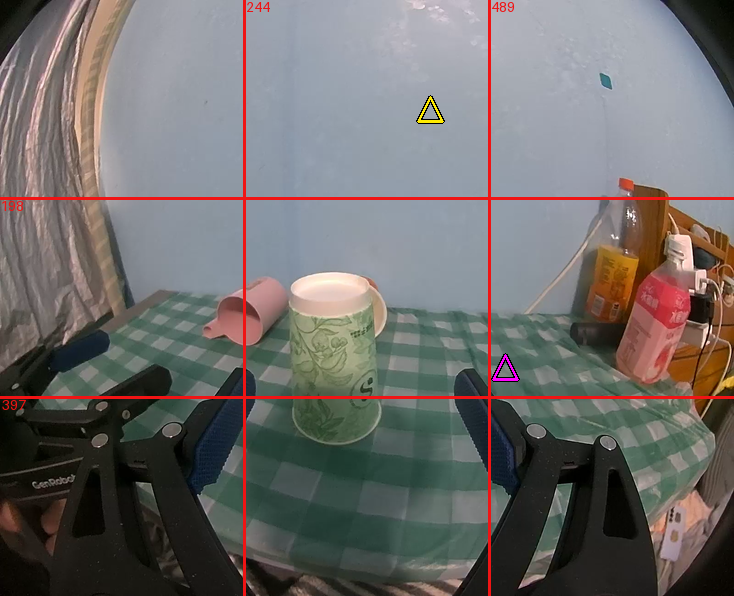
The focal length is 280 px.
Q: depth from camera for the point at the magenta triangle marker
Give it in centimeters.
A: 31 cm
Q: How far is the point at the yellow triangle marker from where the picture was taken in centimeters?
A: 34 cm
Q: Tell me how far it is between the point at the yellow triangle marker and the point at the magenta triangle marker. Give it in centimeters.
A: 37 cm
